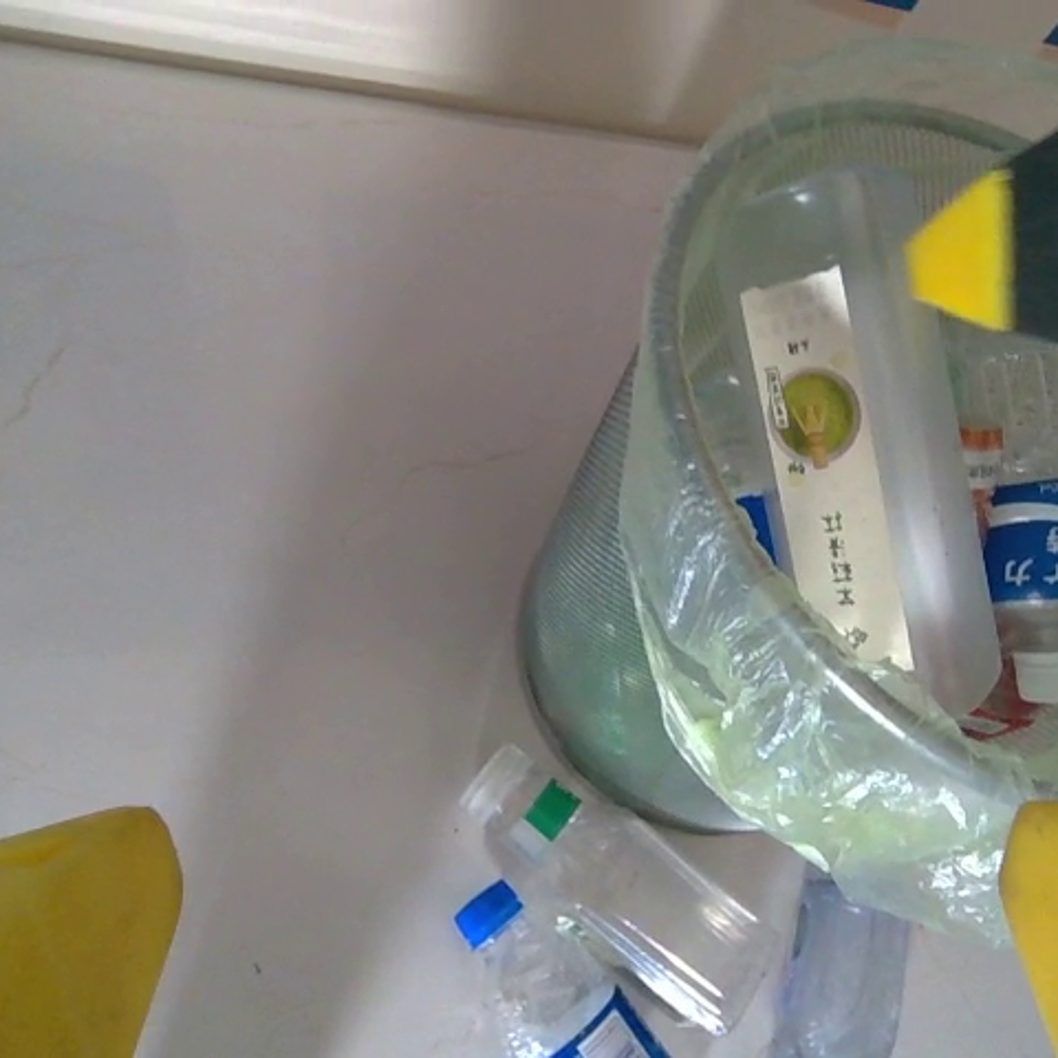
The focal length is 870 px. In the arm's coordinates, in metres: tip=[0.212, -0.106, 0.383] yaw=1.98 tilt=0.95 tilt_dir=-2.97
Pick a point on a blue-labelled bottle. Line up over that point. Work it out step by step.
Blue-labelled bottle: at (1054, 552)
Where the gripper would land: (356, 933)
Gap right in the image ≈ 0.238 m
Gap up in the image ≈ 0.129 m
Image right, in the arm's axes = (cos(yaw), sin(yaw)) = (cos(1.98), sin(1.98)) = (-0.398, 0.917)
Image up, in the arm's axes = (-sin(yaw), cos(yaw)) = (-0.917, -0.398)
Move = gap right × image right + gap up × image up = 0.238 × (-0.398, 0.917) + 0.129 × (-0.917, -0.398) = (-0.213, 0.167) m
New position = tip + move = (0.212, -0.106) + (-0.213, 0.167) = (-0.001, 0.061) m
Length of the move = √((-0.213)² + 0.167²) = 0.271 m
Lined up before the move (within 0.02 m)? 0.271 ≥ 0.02, so no
